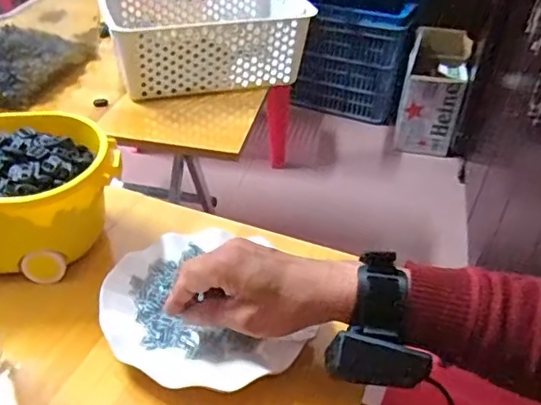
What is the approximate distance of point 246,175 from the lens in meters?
1.60

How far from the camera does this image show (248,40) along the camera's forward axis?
0.84m

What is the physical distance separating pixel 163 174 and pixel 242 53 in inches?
20.70

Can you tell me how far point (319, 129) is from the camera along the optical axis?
1.71 meters

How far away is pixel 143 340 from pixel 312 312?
0.485 feet

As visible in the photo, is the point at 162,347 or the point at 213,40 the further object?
the point at 213,40

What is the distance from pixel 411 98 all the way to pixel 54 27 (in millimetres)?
1030

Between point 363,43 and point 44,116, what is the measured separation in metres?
1.39

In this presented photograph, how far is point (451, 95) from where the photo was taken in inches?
65.57

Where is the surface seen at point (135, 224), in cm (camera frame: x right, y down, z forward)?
(-15.0, 2.4, 61.5)

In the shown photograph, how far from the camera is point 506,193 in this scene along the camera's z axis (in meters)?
1.67

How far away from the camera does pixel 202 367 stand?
0.44 metres

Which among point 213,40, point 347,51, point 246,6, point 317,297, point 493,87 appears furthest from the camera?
point 347,51

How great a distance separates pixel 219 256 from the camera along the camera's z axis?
41.6 cm

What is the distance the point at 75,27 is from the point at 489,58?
112.5cm

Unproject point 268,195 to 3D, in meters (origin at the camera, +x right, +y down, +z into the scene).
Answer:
(-0.009, -0.018, 1.614)

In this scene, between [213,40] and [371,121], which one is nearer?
[213,40]

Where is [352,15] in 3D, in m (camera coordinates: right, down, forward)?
(0.236, -0.552, 1.757)

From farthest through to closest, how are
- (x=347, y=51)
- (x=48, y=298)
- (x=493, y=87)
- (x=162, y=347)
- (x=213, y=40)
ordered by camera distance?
(x=347, y=51), (x=493, y=87), (x=213, y=40), (x=48, y=298), (x=162, y=347)

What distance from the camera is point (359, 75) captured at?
1887 mm

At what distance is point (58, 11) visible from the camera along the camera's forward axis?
1.11m

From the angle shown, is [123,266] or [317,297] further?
[123,266]

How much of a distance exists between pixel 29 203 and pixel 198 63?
0.44m
